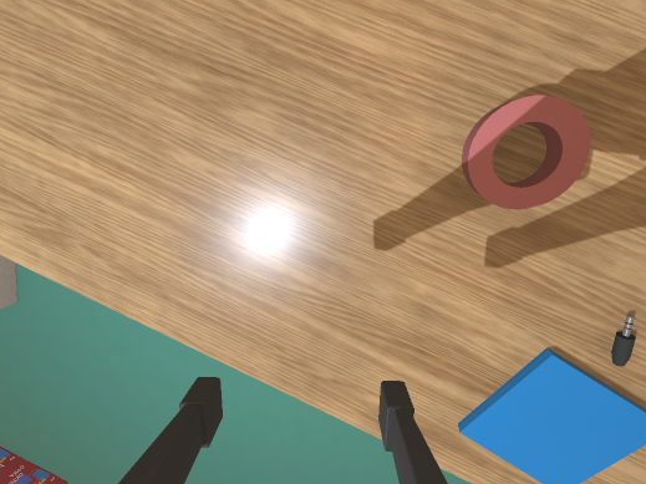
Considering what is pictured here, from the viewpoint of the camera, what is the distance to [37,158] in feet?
0.83

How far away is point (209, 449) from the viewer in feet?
4.88

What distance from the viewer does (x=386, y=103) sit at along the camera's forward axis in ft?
0.61

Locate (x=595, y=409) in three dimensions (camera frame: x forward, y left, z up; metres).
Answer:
(0.203, -0.185, -0.114)

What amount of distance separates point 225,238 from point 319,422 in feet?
4.20

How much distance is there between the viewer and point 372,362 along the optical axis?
242 mm

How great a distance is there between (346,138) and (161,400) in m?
1.68

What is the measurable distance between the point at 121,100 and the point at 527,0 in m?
0.25

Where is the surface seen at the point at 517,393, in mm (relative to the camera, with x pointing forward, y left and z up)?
(213, -137, -107)

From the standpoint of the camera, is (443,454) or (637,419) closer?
(637,419)

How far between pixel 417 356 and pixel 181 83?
25.0 cm

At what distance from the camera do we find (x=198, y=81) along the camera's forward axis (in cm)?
20.6

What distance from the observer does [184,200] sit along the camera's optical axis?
0.24 meters

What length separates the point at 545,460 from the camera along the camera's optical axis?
0.22 m

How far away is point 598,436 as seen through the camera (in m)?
0.21
